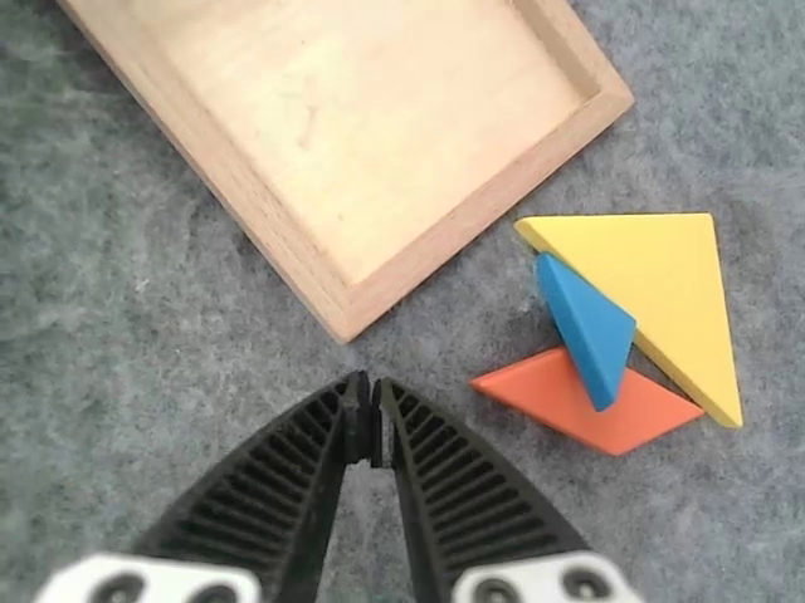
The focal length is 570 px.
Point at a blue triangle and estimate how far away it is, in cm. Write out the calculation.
Position in the image: (585, 328)
Opposite edges: (561, 336), (622, 308)
Apparent span = √((622 - 561)² + (336 - 308)²) = 67 px
True span ≈ 2.0 cm
Distance = focal length × true span / apparent span = 570 × 2.0 / 67 = 17.0 cm
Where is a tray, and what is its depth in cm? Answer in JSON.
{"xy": [365, 126], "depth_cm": 16.1}
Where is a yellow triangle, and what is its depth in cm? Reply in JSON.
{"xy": [659, 295], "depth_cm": 17.4}
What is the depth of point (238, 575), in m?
0.071
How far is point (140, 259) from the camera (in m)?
0.142
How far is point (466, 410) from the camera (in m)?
0.161
